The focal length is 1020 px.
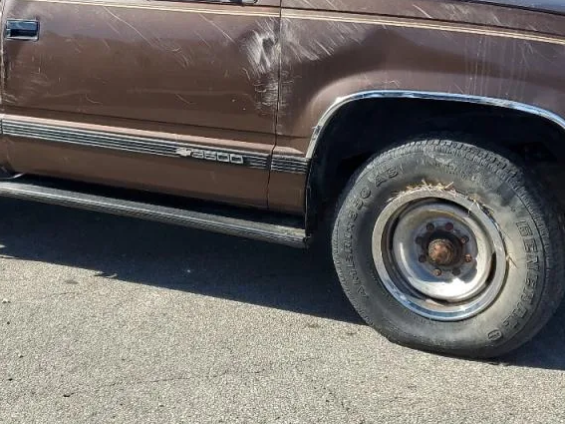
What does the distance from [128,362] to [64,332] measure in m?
0.45

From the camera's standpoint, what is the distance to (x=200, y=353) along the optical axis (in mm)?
4164

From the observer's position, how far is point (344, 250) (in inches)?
164

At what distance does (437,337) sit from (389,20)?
125cm

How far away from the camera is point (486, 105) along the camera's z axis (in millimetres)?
3824

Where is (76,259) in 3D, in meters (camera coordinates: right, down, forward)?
(-1.08, 0.25, 5.33)

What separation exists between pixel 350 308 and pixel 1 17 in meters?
2.10

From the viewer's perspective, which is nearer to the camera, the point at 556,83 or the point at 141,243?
the point at 556,83

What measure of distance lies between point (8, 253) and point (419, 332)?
94.6 inches

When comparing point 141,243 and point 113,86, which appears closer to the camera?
point 113,86

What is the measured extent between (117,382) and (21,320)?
82 centimetres

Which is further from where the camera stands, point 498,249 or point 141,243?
point 141,243

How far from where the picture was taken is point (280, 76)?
4.12m

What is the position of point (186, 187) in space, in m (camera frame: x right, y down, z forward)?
(-0.42, -0.11, 4.47)

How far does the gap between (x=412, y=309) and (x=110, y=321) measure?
1312 mm

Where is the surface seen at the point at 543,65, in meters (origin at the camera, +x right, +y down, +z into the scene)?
(0.93, -0.53, 3.68)

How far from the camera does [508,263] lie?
3.94m

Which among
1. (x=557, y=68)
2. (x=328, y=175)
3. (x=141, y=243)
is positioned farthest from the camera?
(x=141, y=243)

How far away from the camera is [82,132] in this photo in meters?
4.58

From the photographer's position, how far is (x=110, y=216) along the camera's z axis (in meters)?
6.10

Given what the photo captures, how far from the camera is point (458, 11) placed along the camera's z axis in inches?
150

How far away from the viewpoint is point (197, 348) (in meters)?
4.21

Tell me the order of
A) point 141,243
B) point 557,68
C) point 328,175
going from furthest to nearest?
point 141,243 > point 328,175 > point 557,68
